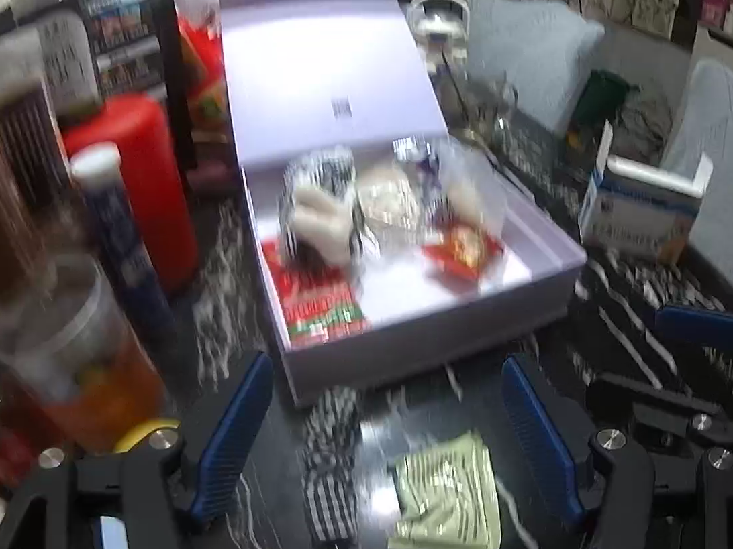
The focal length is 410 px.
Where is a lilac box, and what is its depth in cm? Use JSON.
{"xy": [323, 62], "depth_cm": 41.3}
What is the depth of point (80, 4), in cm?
18.2
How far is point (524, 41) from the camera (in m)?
0.745
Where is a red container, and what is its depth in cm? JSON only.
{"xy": [133, 123], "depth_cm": 23.8}
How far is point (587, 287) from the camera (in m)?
0.339
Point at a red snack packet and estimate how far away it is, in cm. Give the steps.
Location: (468, 250)
Opposite edges: (446, 233), (485, 269)
Span in pixels = sqrt((485 - 446)**2 + (269 - 233)**2) = 53 px
Physical span ~ 4.3 cm
Depth = focal length * physical span / span in pixels = 410 * 4.3 / 53 = 33.3 cm
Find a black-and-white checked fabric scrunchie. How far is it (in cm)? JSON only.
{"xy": [334, 416], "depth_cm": 21.0}
